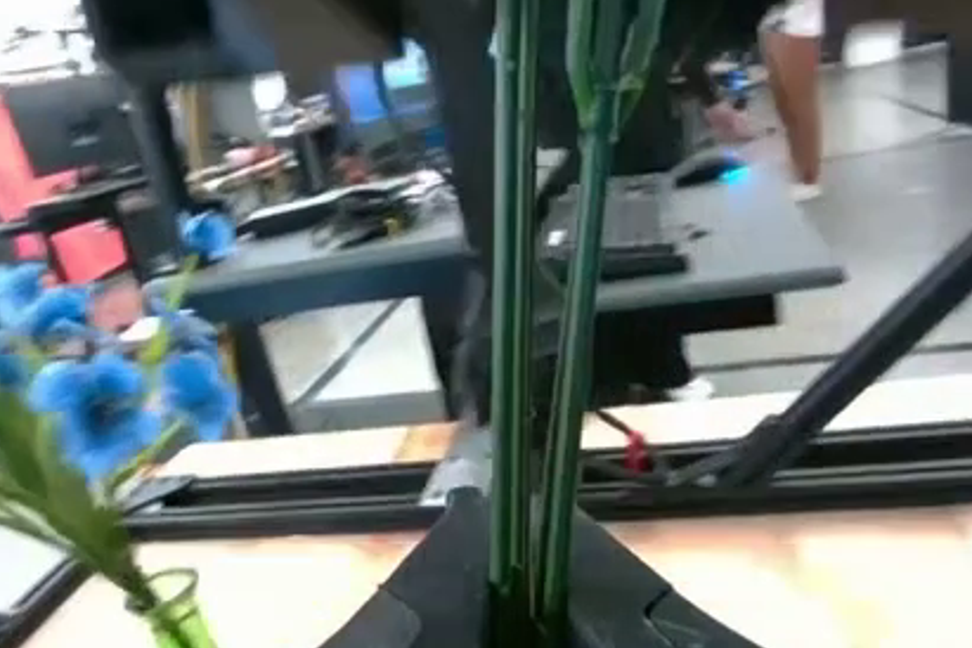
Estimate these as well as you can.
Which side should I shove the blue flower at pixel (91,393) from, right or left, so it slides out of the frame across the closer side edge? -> Right
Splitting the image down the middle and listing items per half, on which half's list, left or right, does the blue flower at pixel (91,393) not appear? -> Right
